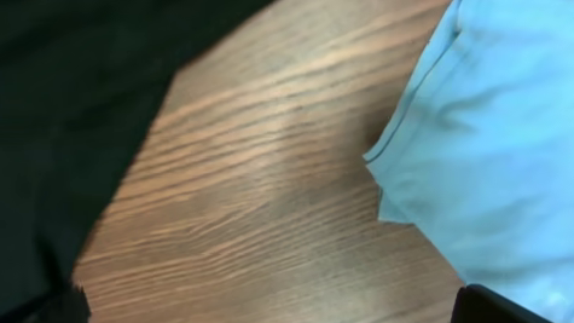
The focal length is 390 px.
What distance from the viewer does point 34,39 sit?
0.810 feet

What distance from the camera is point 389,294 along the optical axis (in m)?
0.24

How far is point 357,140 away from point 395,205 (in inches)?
1.72

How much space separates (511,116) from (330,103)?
0.10 meters

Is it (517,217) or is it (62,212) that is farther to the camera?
(62,212)

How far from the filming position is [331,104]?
22.6 cm

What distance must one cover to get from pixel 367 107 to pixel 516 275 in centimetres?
12.8

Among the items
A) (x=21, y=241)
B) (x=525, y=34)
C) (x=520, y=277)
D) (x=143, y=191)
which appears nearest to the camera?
(x=525, y=34)

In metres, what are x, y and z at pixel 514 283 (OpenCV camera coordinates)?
(0.130, 0.070, 0.229)

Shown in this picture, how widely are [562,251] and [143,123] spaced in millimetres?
255

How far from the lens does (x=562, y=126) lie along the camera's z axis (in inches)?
8.26

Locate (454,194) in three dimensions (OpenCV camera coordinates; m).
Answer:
(0.094, 0.018, 0.225)

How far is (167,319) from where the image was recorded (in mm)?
271

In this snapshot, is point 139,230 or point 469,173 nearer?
point 469,173

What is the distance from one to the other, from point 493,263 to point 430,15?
0.470ft

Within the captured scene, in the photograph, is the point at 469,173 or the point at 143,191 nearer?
the point at 469,173

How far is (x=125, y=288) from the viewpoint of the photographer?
27.2 centimetres

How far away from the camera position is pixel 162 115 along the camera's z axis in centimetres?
24.3

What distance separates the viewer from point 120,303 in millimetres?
275

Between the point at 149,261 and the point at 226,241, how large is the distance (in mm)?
59

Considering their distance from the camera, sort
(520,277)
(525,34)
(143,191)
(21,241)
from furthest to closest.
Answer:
(21,241), (143,191), (520,277), (525,34)

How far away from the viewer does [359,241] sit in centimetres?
23.9

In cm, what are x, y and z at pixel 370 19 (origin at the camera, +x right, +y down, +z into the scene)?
(4.5, -7.7, 21.4)
